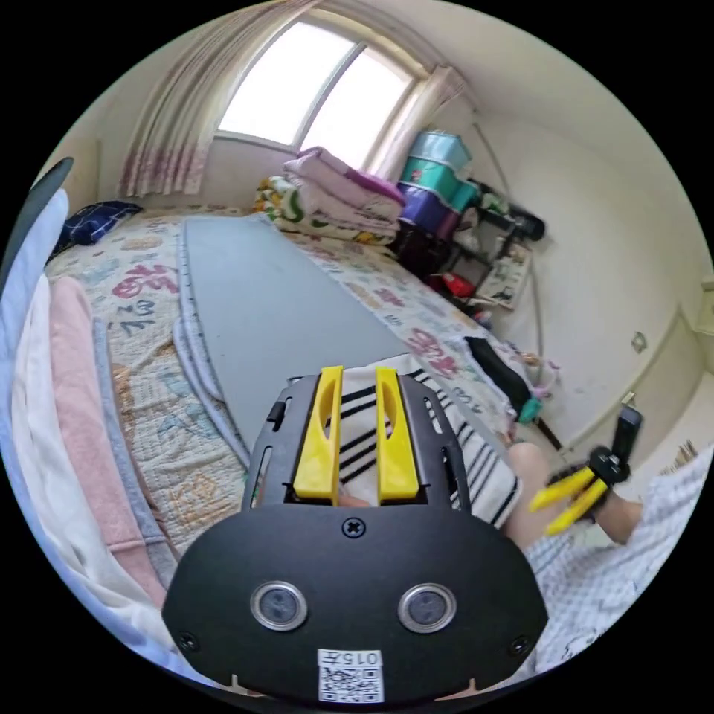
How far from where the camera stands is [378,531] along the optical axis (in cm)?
4.5

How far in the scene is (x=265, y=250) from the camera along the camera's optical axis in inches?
33.31

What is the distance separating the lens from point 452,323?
4.135 ft

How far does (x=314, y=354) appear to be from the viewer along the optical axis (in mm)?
497

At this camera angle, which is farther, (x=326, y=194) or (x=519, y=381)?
(x=326, y=194)

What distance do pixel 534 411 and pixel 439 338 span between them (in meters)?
2.282

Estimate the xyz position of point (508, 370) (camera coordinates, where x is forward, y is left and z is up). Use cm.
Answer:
(96.7, -81.1, -3.3)

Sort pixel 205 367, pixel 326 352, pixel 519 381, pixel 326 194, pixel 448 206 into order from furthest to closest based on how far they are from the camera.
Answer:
pixel 448 206
pixel 326 194
pixel 519 381
pixel 326 352
pixel 205 367

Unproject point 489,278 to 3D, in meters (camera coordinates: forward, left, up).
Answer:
(2.209, -1.638, 1.074)

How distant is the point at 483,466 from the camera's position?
15.87 inches

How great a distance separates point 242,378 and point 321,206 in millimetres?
1364

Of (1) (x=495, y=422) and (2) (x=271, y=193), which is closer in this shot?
(1) (x=495, y=422)

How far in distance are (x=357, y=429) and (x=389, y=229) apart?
188.3cm

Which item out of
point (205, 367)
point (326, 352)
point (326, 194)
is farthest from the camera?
point (326, 194)

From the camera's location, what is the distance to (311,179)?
42.27 inches

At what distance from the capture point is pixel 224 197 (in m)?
1.302

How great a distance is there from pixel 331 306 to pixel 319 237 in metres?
1.042

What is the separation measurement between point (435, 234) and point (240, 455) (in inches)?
112.05

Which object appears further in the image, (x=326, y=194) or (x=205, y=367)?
(x=326, y=194)

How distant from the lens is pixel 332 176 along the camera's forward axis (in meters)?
1.089

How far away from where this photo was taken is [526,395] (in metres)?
0.900

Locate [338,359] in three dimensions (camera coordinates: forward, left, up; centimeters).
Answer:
(52.1, 5.3, 1.1)

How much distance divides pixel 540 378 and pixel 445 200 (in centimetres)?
251.3
